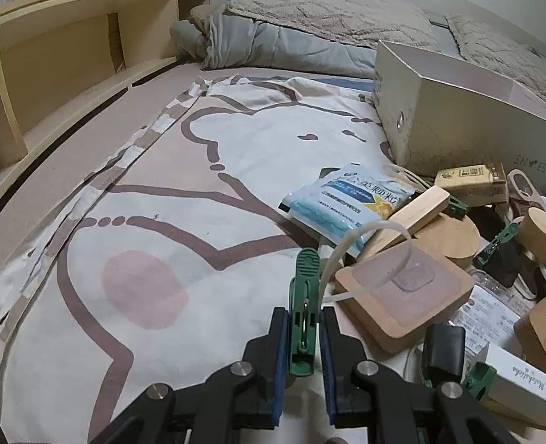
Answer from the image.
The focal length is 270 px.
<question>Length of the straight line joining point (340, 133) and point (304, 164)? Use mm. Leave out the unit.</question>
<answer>103</answer>
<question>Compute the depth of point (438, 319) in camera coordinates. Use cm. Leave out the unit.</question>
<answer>12.5</answer>
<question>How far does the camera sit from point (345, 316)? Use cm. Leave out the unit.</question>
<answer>15.0</answer>
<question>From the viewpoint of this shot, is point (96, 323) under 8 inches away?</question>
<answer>Yep.</answer>
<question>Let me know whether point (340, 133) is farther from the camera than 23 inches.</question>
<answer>Nope.</answer>
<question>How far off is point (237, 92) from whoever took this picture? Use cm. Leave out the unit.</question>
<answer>40.4</answer>
